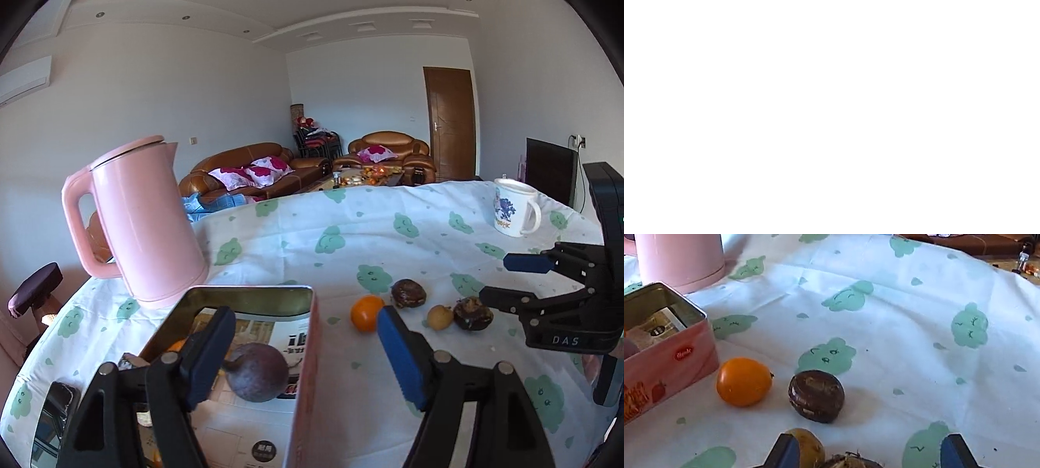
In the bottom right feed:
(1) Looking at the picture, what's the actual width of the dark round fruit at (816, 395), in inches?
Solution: 1.5
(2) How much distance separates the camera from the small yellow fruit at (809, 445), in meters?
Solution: 0.166
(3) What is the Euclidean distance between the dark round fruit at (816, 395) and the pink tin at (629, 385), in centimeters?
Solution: 14.3
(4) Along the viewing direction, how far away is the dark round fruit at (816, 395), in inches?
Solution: 7.9
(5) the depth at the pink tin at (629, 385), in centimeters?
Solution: 17.5
